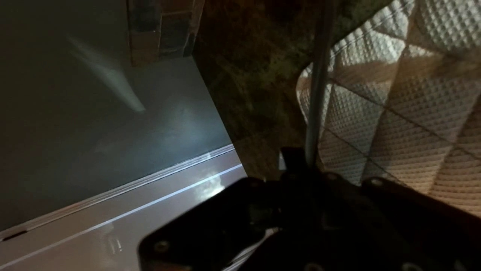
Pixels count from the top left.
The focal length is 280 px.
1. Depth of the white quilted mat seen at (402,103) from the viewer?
18.8 centimetres
